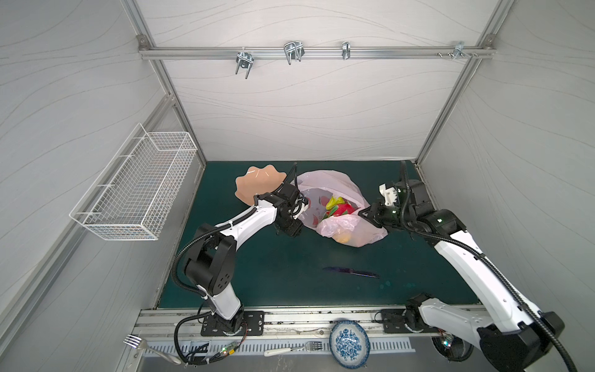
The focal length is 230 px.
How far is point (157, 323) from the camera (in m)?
0.763
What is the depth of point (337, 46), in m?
0.829
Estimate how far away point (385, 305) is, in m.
0.795
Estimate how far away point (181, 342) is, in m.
0.721
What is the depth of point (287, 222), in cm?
76.6
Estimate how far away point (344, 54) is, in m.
0.803
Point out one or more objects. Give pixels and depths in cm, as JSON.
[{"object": "small metal hook", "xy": [346, 51], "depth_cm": 80.9}, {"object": "metal u-bolt clamp", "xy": [244, 59], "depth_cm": 80.8}, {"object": "white handled fork", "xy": [309, 346], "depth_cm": 71.4}, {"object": "silver fork", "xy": [133, 340], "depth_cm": 70.4}, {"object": "metal hook clamp", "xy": [294, 50], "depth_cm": 79.3}, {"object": "blue white patterned plate", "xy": [349, 343], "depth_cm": 70.9}]
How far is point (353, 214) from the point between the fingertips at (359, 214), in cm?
2.2
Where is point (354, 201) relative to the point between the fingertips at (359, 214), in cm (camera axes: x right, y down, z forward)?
-1.4, -3.8, 2.0
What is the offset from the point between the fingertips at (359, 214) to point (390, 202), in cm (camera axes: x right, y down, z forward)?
7.7, -4.4, -6.5
